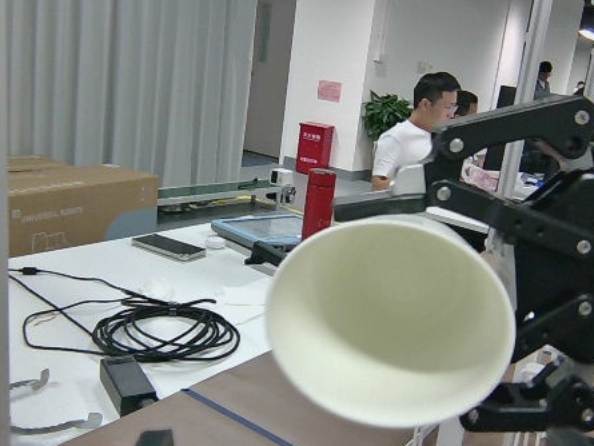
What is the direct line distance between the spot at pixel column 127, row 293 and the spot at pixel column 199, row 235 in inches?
From the spot at pixel column 127, row 293 to the spot at pixel column 199, row 235 it is 16.5 inches.
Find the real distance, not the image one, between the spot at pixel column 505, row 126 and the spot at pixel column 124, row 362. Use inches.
The straight-line distance between the spot at pixel column 505, row 126 and the spot at pixel column 124, row 362 is 28.1 inches.
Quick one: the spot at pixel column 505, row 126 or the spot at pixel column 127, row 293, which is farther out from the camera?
Out of the spot at pixel column 127, row 293 and the spot at pixel column 505, row 126, the one further from the camera is the spot at pixel column 127, row 293.
